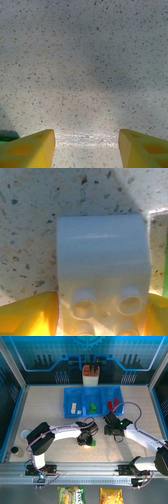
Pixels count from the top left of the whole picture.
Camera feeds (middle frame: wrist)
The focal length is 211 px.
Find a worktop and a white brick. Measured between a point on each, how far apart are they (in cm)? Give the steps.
Worktop: pixel (4, 179), depth: about 7.1 cm
White brick: pixel (102, 259), depth: about 6.9 cm
Difference in the image plane: about 4.3 cm
Depth difference = 7.1 - 6.9 = 0.2 cm
Distance = sqrt(difference in the image plane^2 + depth difference^2) = sqrt(4.3^2 + 0.2^2) = 4.3 cm
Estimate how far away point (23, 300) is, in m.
0.079
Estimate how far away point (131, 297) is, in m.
0.071
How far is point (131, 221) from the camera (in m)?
0.078
